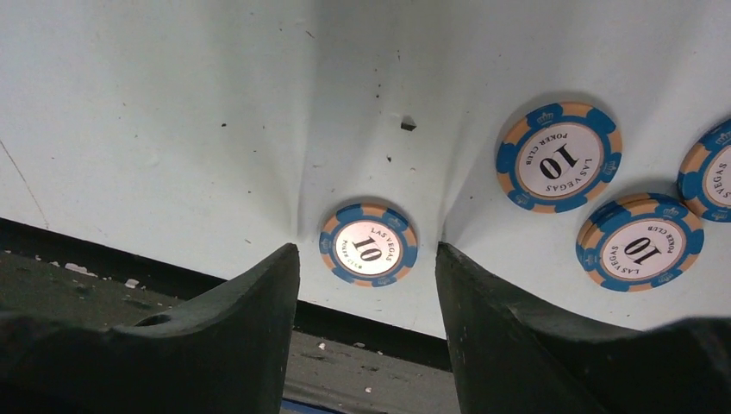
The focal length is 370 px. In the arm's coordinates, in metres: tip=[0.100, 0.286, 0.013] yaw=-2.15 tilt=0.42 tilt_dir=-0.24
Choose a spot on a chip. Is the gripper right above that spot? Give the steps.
Chip: pixel (559, 153)
Where the gripper would land: (367, 249)
Error right in the picture ≈ 0.064 m
Error up in the picture ≈ 0.044 m
Picture right, in the arm's axes = (cos(yaw), sin(yaw)) = (cos(-2.15), sin(-2.15)) = (-0.547, -0.837)
Picture up, in the arm's axes = (-sin(yaw), cos(yaw)) = (0.837, -0.547)
Move = error right · picture right + error up · picture up = 0.064 · (-0.547, -0.837) + 0.044 · (0.837, -0.547) = (0.002, -0.078) m
Target = tip + move = (0.100, 0.286) + (0.002, -0.078) = (0.102, 0.208) m
Length of the move = √(0.002² + (-0.078)²) = 0.078 m
Lined up (within 0.02 m)? 0.078 ≥ 0.02, so no
